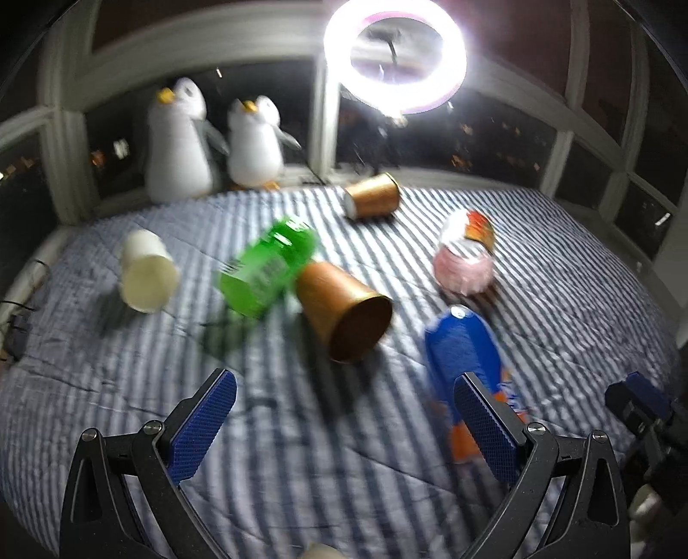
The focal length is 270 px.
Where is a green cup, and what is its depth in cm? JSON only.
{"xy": [269, 271], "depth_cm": 25.9}
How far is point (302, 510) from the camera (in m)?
0.142
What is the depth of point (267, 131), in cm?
46.3
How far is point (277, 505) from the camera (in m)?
0.142
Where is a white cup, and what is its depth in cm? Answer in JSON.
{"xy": [147, 271], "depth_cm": 23.5}
